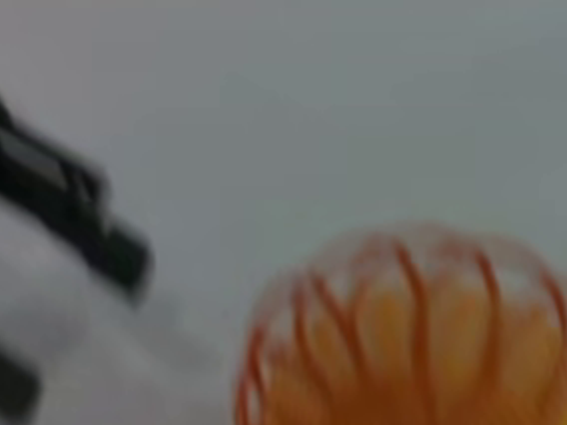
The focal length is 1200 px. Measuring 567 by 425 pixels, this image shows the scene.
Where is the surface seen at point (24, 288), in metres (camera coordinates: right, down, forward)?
(-0.095, 0.028, 0.454)

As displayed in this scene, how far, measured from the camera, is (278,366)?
374 millimetres

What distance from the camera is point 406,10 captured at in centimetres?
59.8

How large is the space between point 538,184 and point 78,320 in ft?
0.625

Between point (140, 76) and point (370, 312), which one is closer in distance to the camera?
point (370, 312)

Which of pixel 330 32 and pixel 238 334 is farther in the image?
pixel 330 32

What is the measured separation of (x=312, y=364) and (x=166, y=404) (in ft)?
0.192

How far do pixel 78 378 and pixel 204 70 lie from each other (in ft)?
0.633

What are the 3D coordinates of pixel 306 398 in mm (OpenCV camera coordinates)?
(7, 58, 373)

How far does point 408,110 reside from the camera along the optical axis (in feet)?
1.744

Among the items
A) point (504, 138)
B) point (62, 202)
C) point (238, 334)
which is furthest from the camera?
point (504, 138)

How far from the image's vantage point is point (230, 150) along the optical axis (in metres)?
0.514

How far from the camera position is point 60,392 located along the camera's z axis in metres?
0.413

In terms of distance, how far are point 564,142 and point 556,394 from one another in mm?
162

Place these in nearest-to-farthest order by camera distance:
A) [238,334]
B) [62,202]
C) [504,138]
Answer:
[62,202]
[238,334]
[504,138]

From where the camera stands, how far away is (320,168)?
50.2 cm

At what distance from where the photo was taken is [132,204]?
19.23 inches

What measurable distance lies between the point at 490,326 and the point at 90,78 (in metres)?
0.253

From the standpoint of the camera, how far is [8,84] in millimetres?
558

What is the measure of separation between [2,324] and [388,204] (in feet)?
0.506

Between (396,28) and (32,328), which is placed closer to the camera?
(32,328)

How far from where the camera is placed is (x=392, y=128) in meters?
0.521

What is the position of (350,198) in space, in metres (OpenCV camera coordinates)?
(0.027, -0.006, 0.486)
